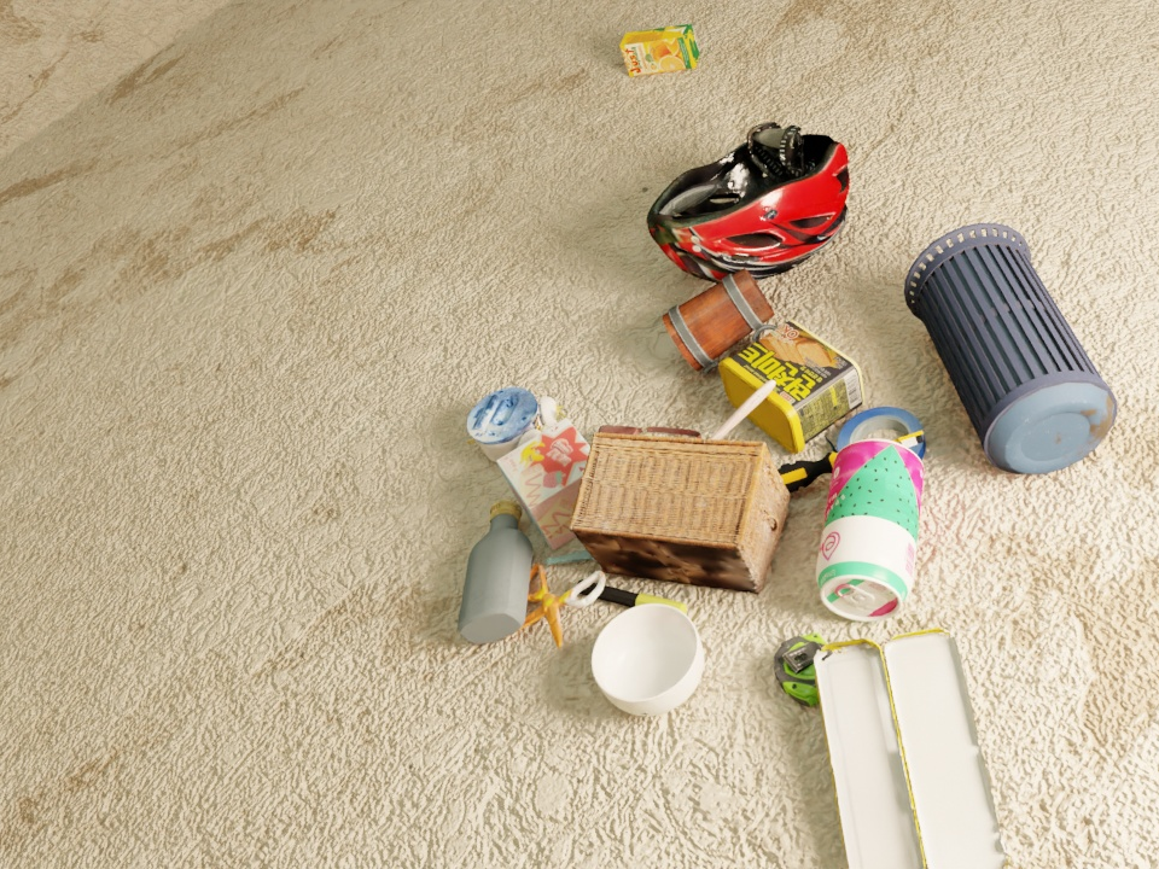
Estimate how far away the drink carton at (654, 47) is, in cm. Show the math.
Edges: (622, 56), (696, 45)
True span ≈ 12.4 cm
Apparent span = √((696 − 622)² + (56 − 45)²) = 75 px
Focal length ≈ 1110 px
Distance from the camera = focal length × true span / apparent span = 1110 × 12.4 / 75 = 183.5 cm
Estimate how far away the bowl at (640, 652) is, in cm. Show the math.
Edges: (591, 658), (704, 658)
True span ≈ 10.6 cm
Apparent span = 704 − 591 = 113 px
Distance from the camera = focal length × true span / apparent span = 1110 × 10.6 / 113 = 104.1 cm
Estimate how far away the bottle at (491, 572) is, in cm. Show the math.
Edges: (510, 501), (484, 644)
True span ≈ 15.4 cm
Apparent span = √((510 − 484)² + (644 − 501)²) = 145 px
Distance from the camera = focal length × true span / apparent span = 1110 × 15.4 / 145 = 117.9 cm
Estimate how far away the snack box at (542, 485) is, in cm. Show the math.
Edges: (515, 448), (574, 540)
True span ≈ 12.0 cm
Apparent span = √((574 − 515)² + (540 − 448)²) = 109 px
Distance from the camera = focal length × true span / apparent span = 1110 × 12.0 / 109 = 122.2 cm
